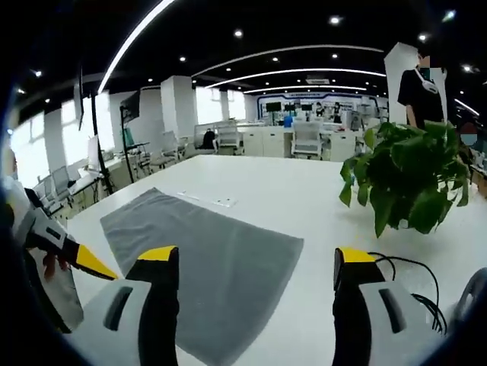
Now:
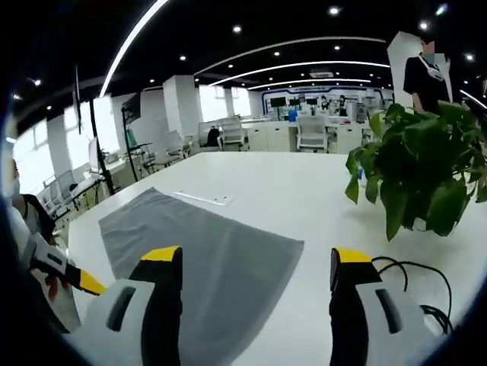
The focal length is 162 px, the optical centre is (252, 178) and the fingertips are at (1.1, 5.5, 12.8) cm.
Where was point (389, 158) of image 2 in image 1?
[378, 168]
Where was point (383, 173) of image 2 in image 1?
[373, 181]
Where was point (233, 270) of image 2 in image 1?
[243, 265]
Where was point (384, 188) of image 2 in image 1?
[374, 194]
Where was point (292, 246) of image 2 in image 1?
[293, 243]
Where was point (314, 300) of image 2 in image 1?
[315, 296]
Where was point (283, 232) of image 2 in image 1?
[284, 230]
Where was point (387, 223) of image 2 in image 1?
[376, 223]
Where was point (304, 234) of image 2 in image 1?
[303, 232]
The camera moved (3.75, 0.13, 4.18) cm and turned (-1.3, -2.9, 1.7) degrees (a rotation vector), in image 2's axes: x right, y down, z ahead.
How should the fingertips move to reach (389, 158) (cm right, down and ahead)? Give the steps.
Match in image 1: (378, 168)
Lens distortion: too large to triangulate
Depth by eye ≈ 21.2 cm
Right of the camera ≈ 24.7 cm
Down from the camera ≈ -3.6 cm
Offset = (right, down, depth) - fingertips = (24.7, -3.6, 21.2) - (1.1, 5.5, 12.8) = (23.6, -9.1, 8.4) cm
Would closing now pinch that exact spot? no
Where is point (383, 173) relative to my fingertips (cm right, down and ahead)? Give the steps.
Match in image 1: (373, 181)
Lens distortion: too large to triangulate
Depth by eye ≈ 23.2 cm
Right of the camera ≈ 24.7 cm
Down from the camera ≈ -0.9 cm
Offset = (right, down, depth) - fingertips = (24.7, -0.9, 23.2) - (1.1, 5.5, 12.8) = (23.6, -6.4, 10.4) cm
Would closing now pinch that exact spot? no
